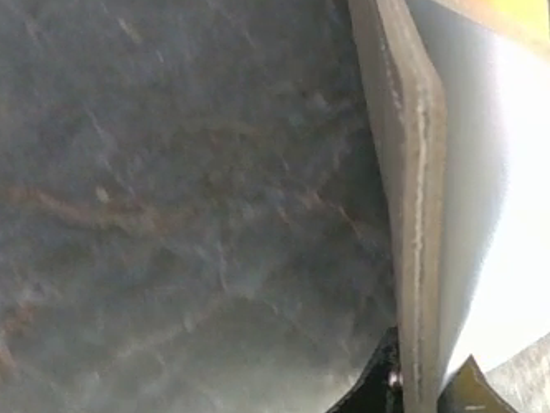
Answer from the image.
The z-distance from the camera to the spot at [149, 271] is 13.7 cm.
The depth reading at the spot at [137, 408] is 14.3 cm.
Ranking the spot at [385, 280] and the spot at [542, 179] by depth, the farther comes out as the spot at [385, 280].
